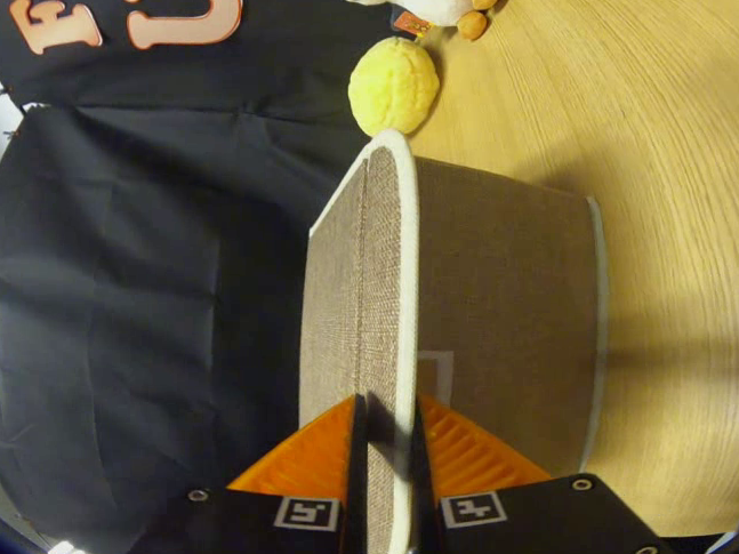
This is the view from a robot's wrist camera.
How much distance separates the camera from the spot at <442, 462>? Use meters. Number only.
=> 0.099
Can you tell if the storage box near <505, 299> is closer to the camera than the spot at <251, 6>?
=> Yes.
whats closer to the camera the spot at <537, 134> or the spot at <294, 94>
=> spot at <537, 134>
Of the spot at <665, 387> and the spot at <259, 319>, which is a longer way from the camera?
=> spot at <259, 319>
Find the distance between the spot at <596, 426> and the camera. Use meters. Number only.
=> 0.214
